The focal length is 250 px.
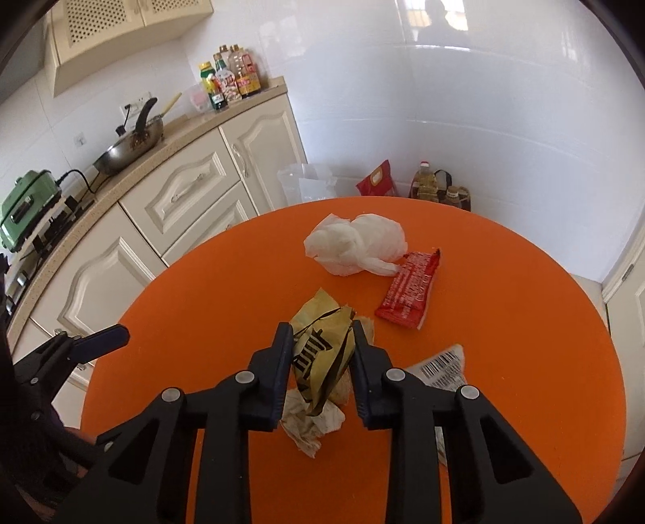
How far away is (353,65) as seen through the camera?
26.11 inches

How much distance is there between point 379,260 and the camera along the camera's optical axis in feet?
0.591

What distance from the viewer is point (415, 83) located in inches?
24.31

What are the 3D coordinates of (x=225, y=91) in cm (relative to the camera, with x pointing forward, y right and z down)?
(75.2, -35.4, -68.8)

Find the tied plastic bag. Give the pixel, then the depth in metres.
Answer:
(359, 246), 0.174 metres

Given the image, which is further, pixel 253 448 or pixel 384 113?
pixel 384 113

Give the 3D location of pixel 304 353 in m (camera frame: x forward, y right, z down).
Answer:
(0.104, -0.005, 0.038)

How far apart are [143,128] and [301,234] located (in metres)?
0.709

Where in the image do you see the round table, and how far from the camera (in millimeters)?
[524,323], 133 millimeters

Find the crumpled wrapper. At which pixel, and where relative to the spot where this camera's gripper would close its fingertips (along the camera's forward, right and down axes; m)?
(319, 355), offset (-0.028, 0.000, 0.001)

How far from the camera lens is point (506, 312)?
14.3 centimetres

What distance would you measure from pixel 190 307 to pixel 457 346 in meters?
0.228

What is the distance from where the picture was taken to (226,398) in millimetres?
68

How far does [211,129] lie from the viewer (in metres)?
0.640

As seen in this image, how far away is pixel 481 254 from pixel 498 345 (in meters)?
0.086

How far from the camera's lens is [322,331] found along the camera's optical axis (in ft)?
0.359

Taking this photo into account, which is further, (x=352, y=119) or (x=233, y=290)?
(x=352, y=119)

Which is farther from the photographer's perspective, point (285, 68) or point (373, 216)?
point (285, 68)

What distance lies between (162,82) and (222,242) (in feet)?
3.876

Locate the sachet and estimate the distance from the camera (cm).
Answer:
(409,288), 17.1 cm

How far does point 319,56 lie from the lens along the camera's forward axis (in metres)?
0.677
